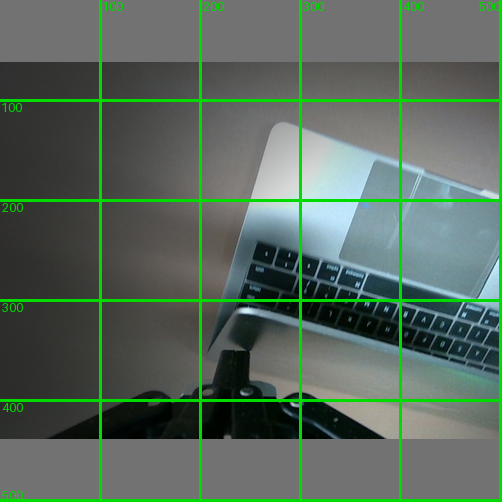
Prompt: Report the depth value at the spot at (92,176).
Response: From the lens, the spot at (92,176) is about 0.240 meters away.

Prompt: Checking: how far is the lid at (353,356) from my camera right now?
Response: Along the camera's viewing axis, the lid at (353,356) is 0.186 meters out.

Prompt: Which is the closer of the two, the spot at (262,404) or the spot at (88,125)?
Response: Between the spot at (262,404) and the spot at (88,125), the lens is nearest to the spot at (262,404).

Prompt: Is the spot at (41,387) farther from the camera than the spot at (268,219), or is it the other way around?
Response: As for the spot at (41,387) and the spot at (268,219), the farther away is the spot at (41,387).

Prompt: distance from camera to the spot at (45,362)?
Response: The distance between the lens and the spot at (45,362) is 0.282 meters.

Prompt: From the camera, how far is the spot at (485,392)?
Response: From the lens, the spot at (485,392) is about 0.205 meters away.

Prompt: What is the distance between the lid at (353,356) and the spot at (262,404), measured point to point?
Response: Taking depth into account, the lid at (353,356) and the spot at (262,404) are 0.096 meters apart.

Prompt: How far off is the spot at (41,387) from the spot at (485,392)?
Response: The 3D distance between the spot at (485,392) and the spot at (41,387) comes to 0.370 meters.

